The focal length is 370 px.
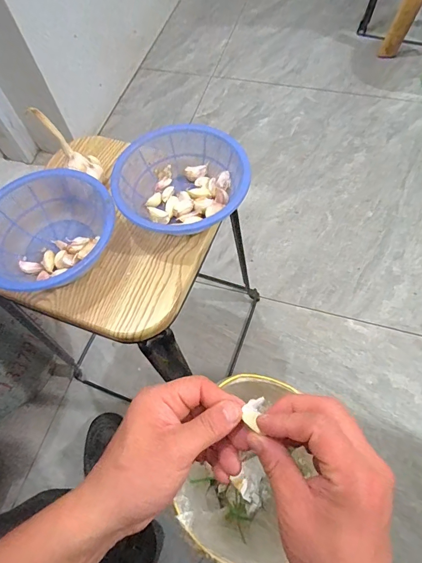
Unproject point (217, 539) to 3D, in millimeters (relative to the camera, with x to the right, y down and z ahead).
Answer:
(8, 346, 493)

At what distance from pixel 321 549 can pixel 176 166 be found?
0.44m

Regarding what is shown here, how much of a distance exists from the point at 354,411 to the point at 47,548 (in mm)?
672

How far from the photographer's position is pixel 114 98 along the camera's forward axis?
1248 mm

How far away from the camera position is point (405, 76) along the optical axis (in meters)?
1.26

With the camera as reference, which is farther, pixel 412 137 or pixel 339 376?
pixel 412 137

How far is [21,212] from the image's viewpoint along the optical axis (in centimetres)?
45.8

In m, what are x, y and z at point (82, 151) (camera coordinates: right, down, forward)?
(-0.189, -0.189, 0.535)

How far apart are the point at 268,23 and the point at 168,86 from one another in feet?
1.80

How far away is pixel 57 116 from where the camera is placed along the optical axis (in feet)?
3.32

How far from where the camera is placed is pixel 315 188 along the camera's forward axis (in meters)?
1.04

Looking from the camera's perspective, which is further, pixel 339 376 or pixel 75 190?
pixel 339 376

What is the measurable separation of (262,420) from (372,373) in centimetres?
64.2

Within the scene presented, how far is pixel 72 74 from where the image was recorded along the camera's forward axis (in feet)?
3.42

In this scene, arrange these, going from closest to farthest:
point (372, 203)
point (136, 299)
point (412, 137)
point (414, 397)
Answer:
point (136, 299)
point (414, 397)
point (372, 203)
point (412, 137)

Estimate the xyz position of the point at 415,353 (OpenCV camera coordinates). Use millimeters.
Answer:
(455, 161, 813)

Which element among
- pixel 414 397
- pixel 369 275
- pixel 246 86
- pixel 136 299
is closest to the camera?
pixel 136 299

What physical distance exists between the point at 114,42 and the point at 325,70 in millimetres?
728

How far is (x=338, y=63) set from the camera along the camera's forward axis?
131.3cm

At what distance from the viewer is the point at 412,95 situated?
1.22m

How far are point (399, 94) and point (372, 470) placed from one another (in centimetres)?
135.6

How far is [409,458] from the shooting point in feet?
2.33
